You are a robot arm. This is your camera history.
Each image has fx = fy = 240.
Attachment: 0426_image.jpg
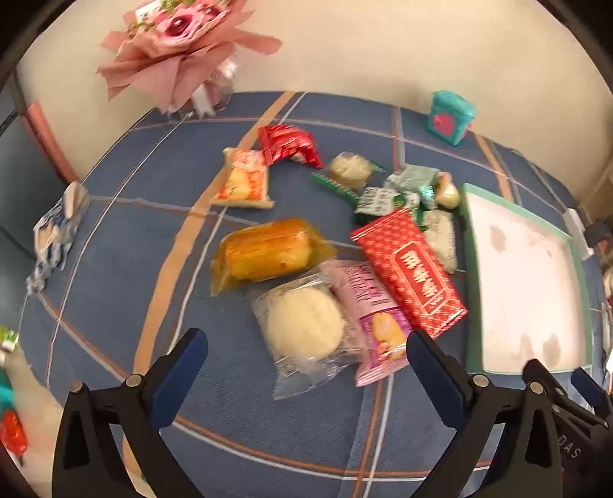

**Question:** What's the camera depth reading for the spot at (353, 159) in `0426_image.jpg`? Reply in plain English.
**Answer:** The depth of the spot at (353, 159) in `0426_image.jpg` is 271 millimetres.

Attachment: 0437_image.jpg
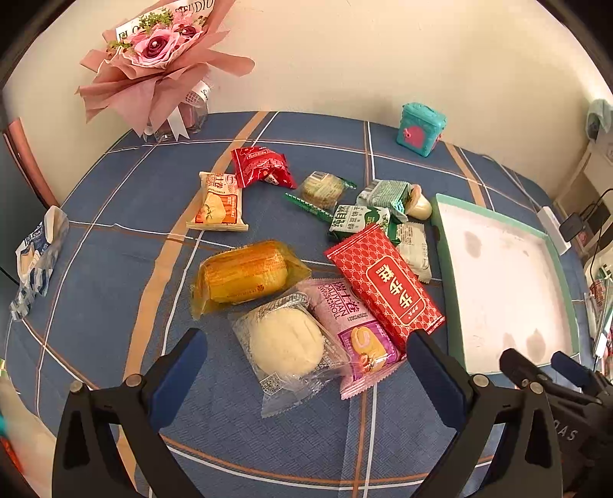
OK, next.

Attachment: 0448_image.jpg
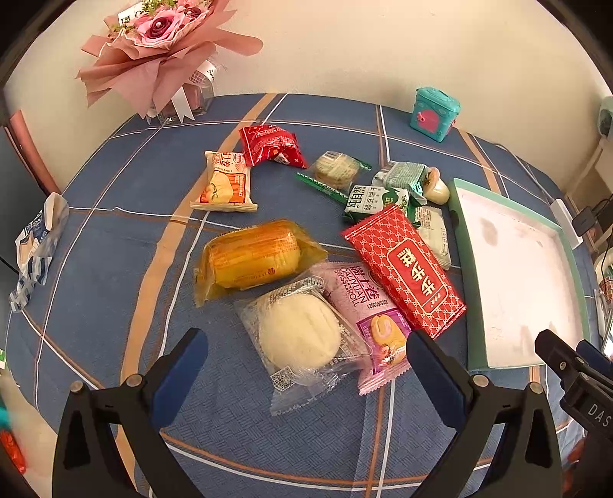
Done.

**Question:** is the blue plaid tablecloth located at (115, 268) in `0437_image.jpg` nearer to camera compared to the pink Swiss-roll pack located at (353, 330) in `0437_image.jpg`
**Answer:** No

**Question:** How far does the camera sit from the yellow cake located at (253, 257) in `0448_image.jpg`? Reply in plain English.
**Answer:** The estimated depth of the yellow cake located at (253, 257) in `0448_image.jpg` from the camera is 169 millimetres.

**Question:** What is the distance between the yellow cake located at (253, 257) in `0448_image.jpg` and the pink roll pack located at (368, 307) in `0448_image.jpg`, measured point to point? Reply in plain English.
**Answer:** Between the yellow cake located at (253, 257) in `0448_image.jpg` and the pink roll pack located at (368, 307) in `0448_image.jpg`, the distance is 90 millimetres.

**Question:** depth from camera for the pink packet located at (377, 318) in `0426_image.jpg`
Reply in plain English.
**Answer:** From the lens, the pink packet located at (377, 318) in `0426_image.jpg` is about 164 millimetres away.

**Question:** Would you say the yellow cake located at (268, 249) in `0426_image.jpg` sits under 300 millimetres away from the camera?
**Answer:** Yes

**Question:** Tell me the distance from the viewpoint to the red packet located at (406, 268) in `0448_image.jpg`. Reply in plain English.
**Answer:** The scene depth at the red packet located at (406, 268) in `0448_image.jpg` is 170 millimetres.

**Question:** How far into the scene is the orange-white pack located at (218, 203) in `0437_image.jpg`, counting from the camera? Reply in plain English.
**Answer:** The orange-white pack located at (218, 203) in `0437_image.jpg` appears at a camera distance of 244 millimetres.

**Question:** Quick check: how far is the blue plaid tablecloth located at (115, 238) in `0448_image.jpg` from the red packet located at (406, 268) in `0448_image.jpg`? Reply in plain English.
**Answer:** The estimated distance from the red packet located at (406, 268) in `0448_image.jpg` to the blue plaid tablecloth located at (115, 238) in `0448_image.jpg` is 324 millimetres.

